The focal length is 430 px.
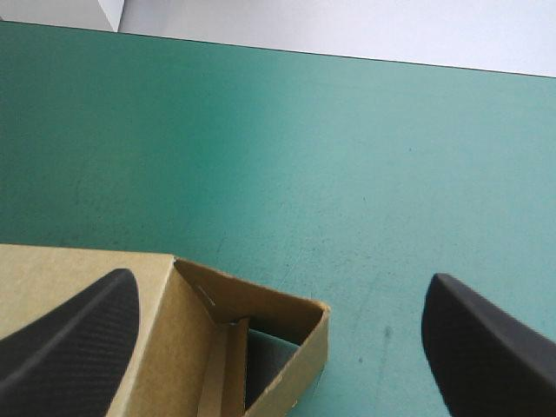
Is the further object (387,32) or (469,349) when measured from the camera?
(387,32)

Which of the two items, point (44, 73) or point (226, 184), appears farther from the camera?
point (44, 73)

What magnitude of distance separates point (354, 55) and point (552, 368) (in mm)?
575

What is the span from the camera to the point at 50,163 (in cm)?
54.6

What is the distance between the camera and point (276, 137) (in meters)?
0.541

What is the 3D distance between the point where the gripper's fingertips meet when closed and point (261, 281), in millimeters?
341

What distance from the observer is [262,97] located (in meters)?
0.574

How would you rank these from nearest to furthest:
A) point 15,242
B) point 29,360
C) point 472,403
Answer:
point 29,360 → point 472,403 → point 15,242

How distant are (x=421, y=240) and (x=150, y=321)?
298mm

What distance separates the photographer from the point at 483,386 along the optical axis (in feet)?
0.300

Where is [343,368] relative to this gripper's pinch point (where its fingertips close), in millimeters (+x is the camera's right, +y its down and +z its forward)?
(62, 140, 289)

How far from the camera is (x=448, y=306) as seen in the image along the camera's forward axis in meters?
0.106

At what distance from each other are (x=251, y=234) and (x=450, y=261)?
21.4 centimetres

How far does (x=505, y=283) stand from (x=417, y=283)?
0.284 ft

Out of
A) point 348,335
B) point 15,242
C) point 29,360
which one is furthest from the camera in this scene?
point 15,242

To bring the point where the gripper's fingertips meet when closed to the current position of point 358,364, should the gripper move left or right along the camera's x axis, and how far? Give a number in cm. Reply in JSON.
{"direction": "right", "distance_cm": 7.6}

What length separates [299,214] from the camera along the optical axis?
489mm

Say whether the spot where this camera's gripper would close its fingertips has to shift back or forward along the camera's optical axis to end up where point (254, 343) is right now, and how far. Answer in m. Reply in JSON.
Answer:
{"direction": "forward", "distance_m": 0.305}

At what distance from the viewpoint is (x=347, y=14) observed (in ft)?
2.110

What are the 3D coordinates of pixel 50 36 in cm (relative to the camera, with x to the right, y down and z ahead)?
(-34.5, -23.1, 66.1)

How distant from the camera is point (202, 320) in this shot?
0.397m

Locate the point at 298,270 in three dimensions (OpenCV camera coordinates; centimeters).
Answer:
(2.3, 8.8, 45.8)

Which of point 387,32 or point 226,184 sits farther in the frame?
point 387,32

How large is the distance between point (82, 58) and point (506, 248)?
609 millimetres

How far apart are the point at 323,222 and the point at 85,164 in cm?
30.7

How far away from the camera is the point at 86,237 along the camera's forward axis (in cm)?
49.5

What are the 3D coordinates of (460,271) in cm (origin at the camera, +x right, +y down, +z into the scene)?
(19.0, 8.6, 44.6)
